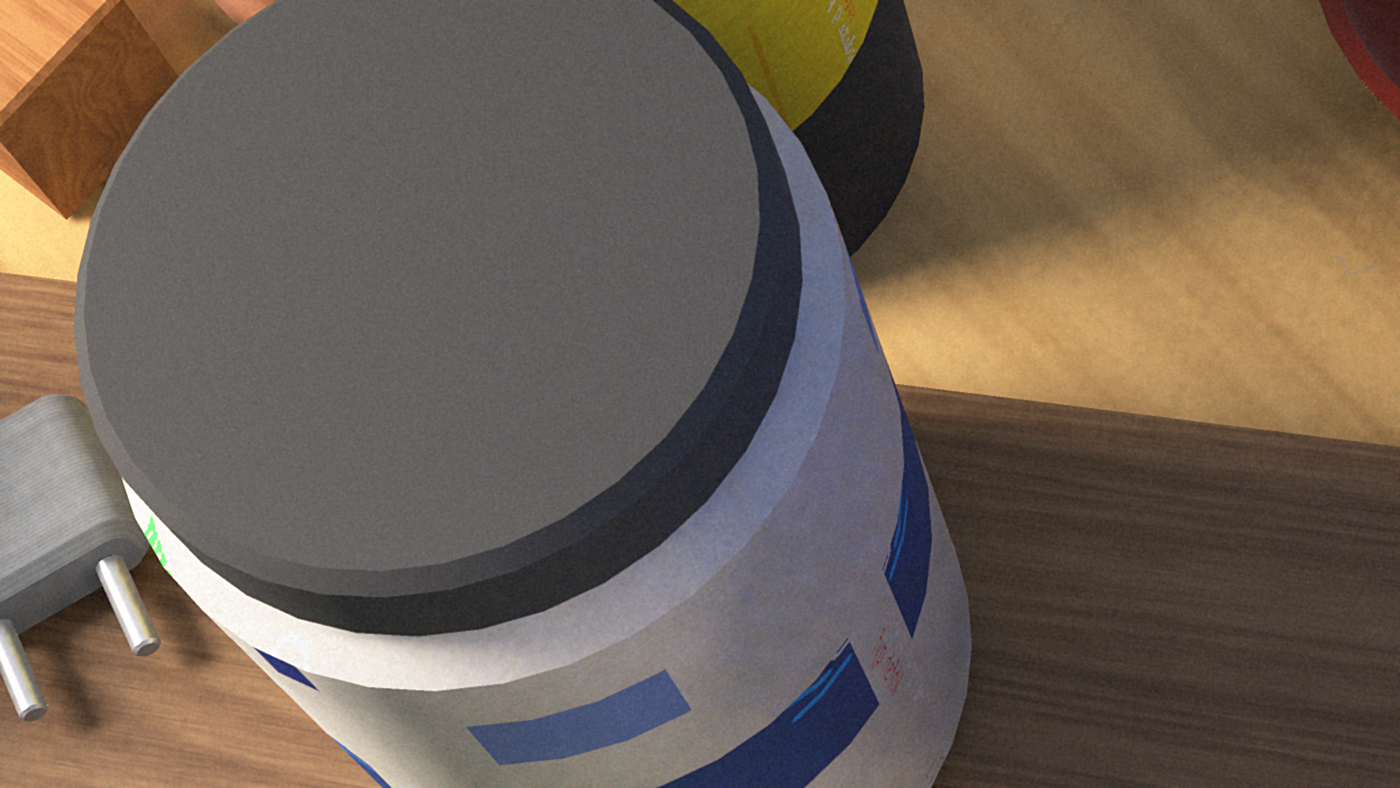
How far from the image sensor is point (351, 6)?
0.32m

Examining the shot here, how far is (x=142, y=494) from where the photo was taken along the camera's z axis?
29.7 centimetres

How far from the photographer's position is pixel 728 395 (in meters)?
0.29

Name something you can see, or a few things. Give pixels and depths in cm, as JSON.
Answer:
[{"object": "charger", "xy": [62, 535], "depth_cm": 42.8}]

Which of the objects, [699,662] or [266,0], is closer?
[699,662]

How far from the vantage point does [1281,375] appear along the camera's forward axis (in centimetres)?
41.5

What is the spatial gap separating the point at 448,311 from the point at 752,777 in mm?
79

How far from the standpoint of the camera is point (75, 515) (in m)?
0.43

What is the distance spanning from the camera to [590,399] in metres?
0.29

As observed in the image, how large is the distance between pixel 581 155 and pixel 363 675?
0.06 meters

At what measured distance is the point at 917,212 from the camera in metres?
0.44

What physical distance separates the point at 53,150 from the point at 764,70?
0.435 ft

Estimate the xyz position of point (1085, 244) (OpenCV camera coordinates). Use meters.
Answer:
(0.057, -0.022, 0.431)

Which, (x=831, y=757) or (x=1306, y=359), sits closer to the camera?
(x=831, y=757)

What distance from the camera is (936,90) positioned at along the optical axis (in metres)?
0.45

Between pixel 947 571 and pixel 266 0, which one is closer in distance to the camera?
pixel 947 571

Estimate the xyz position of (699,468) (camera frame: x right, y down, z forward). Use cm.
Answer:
(0.0, 0.7, 29.0)

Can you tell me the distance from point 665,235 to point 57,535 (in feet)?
0.54
